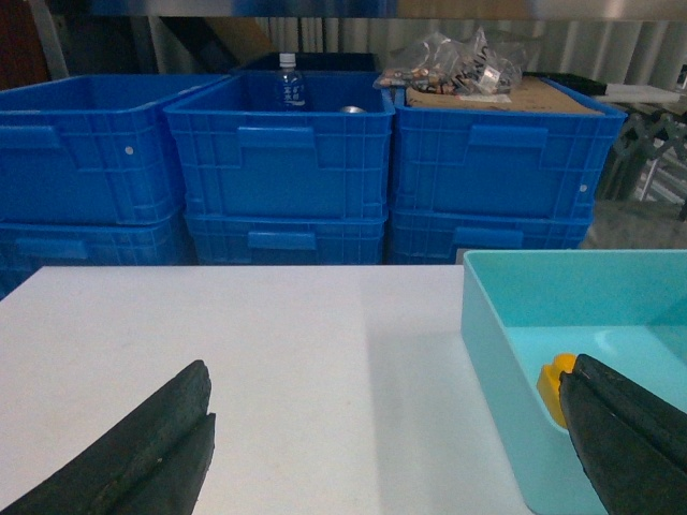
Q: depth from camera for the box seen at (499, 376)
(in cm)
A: 36.1 centimeters or so.
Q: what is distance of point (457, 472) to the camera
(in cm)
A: That's 34.9 centimeters.
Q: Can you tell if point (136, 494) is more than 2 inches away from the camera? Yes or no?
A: yes
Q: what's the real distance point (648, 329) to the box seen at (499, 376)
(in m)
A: My estimate is 0.265 meters.
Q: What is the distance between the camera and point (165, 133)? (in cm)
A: The camera is 60.9 centimeters from point (165, 133).
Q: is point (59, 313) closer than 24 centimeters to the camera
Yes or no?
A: no
